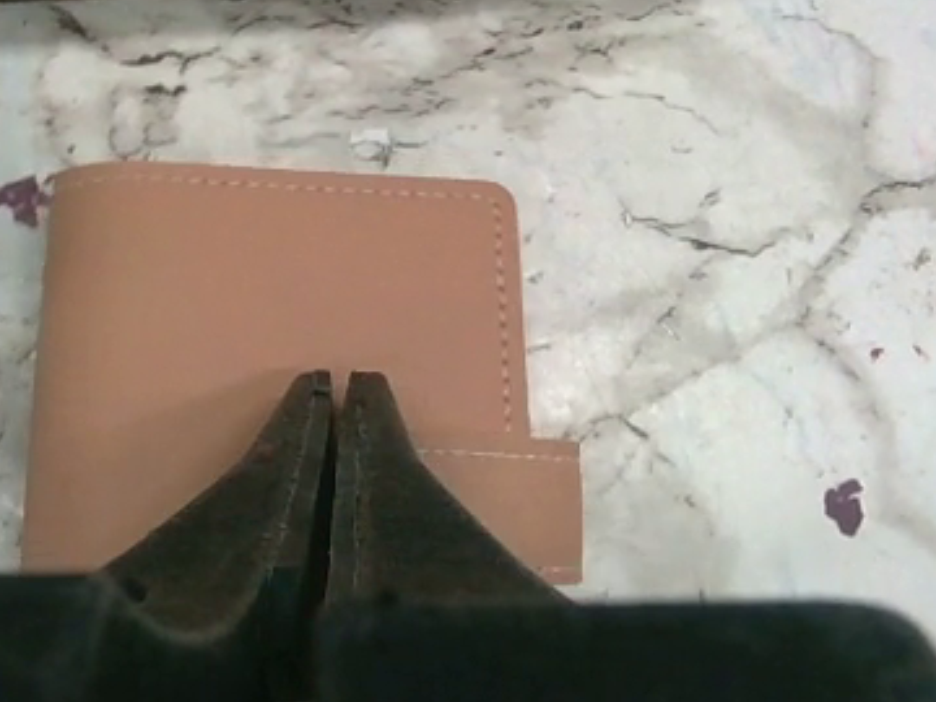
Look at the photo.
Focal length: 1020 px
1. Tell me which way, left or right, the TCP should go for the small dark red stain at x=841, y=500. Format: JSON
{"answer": "right"}
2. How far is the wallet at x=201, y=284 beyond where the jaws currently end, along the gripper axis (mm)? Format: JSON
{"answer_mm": 17}
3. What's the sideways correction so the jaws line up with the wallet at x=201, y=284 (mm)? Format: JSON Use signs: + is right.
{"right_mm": -22}
